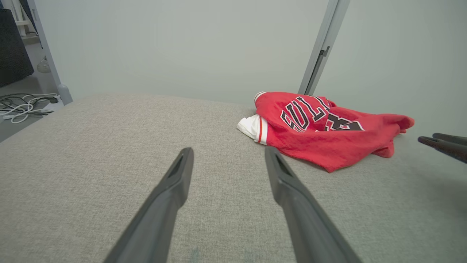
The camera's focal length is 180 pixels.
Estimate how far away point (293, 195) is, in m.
0.073
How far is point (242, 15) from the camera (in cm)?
57.9
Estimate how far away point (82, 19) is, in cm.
57.0
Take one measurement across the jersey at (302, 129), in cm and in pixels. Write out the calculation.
Physical size ≈ 26.2 cm
Endpoints: (250, 117), (393, 150)
Size in pixels = sqrt((393 - 250)^2 + (150 - 117)^2) = 147 px
